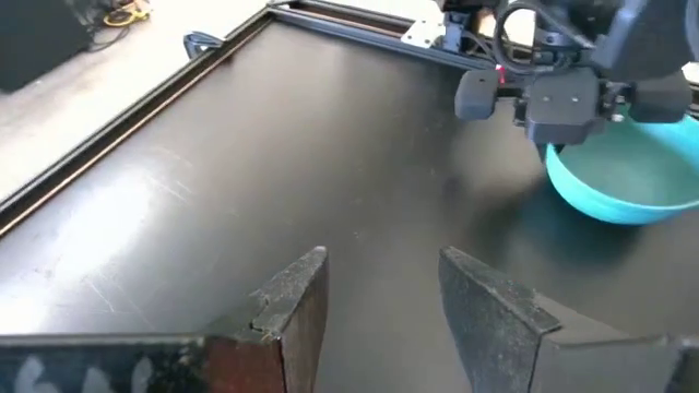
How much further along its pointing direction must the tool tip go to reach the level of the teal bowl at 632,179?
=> 0.277 m
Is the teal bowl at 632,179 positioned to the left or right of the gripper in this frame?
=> right
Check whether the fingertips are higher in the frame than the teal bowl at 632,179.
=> no
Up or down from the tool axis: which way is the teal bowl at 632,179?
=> down
